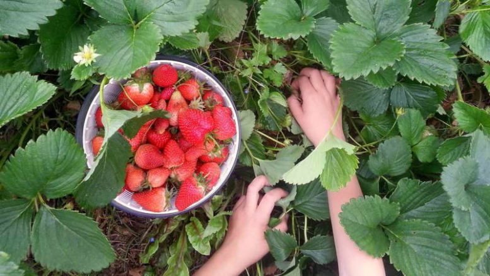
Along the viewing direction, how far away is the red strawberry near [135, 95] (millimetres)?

approximately 744 millimetres

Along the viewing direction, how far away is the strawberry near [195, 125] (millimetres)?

approximately 748 millimetres

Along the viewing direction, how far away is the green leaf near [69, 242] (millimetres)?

approximately 665 millimetres

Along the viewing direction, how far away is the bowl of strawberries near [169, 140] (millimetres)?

approximately 774 millimetres

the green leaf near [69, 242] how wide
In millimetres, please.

approximately 66 millimetres

